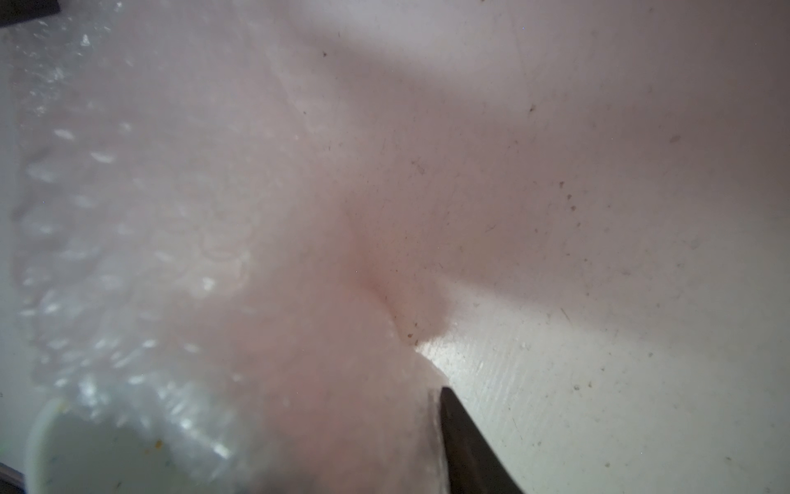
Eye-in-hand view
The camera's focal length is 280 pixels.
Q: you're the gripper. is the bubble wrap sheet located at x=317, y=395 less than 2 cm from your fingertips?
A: no
